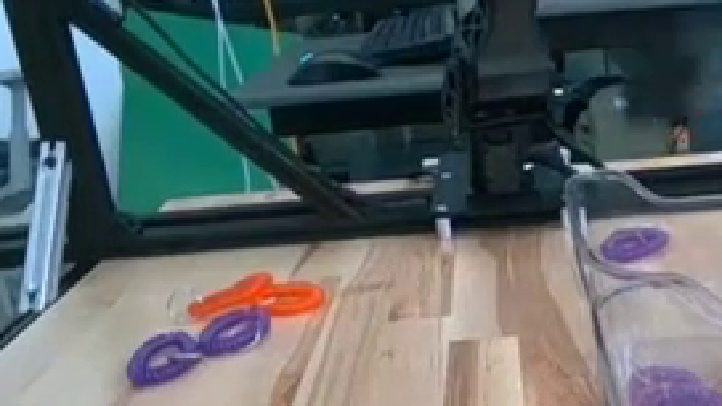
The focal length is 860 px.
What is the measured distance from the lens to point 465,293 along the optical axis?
61.2cm

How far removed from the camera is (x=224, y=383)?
0.53m

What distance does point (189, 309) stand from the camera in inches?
25.50

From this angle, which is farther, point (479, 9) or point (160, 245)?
point (160, 245)

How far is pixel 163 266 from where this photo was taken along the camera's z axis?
757mm

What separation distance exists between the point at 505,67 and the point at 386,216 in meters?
0.17

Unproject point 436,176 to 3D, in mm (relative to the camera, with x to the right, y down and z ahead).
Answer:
(73, -24, 816)

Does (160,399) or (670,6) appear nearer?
(160,399)

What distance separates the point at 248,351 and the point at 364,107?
58.1 cm

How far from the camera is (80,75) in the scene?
75.6 cm

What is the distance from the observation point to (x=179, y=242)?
79.6cm

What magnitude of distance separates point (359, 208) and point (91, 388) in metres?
0.31

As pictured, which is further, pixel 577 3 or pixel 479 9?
pixel 577 3

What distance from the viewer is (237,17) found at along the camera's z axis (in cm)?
375.6

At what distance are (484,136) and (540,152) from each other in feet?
0.19

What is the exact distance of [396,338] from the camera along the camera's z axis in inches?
22.04

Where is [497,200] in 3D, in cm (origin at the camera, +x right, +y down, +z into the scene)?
(12.0, -0.2, 74.6)

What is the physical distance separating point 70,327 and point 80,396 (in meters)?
0.12

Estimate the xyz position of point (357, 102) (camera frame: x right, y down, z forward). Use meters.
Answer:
(0.000, -0.122, 1.106)

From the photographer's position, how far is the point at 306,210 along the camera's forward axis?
0.81 m

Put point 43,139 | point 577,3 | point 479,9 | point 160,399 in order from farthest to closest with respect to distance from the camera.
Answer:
point 577,3 > point 43,139 > point 479,9 > point 160,399

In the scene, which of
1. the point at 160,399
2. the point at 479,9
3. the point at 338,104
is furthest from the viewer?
the point at 338,104

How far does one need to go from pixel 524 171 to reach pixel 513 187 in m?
0.02
